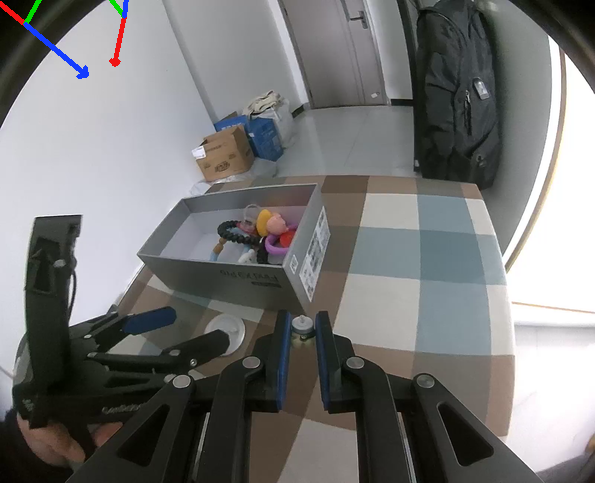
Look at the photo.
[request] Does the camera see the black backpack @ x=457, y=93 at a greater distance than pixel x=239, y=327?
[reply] Yes.
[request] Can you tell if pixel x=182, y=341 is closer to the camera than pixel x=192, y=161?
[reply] Yes.
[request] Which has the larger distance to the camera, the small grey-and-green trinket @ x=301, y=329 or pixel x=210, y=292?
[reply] Pixel x=210, y=292.
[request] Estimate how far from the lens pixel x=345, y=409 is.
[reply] 64 millimeters.
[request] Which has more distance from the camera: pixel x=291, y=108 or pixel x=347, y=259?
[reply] Pixel x=291, y=108.
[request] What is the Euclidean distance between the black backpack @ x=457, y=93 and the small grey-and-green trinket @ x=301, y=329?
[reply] 409 millimeters.
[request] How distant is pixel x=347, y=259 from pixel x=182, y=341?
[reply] 179 millimeters.
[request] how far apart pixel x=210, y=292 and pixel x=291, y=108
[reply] 2316 millimeters.
